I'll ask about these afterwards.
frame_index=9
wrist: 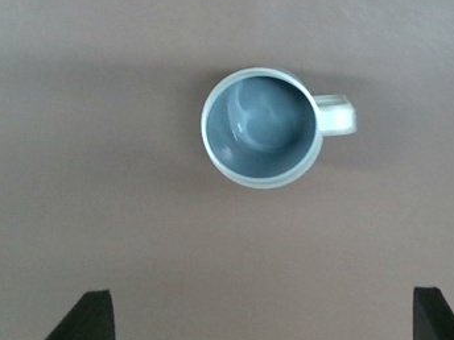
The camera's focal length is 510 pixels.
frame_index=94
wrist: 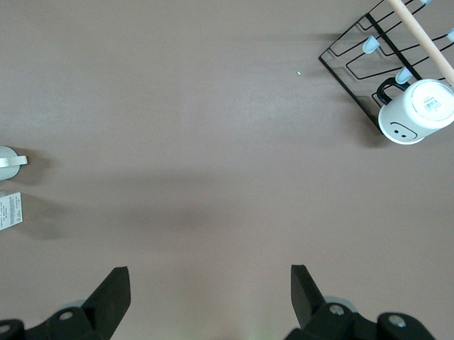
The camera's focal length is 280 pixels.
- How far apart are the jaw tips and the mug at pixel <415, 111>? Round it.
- 44 cm.
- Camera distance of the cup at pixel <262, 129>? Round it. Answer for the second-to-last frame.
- 44 cm.
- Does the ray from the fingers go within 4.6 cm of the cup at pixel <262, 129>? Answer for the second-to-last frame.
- Yep.
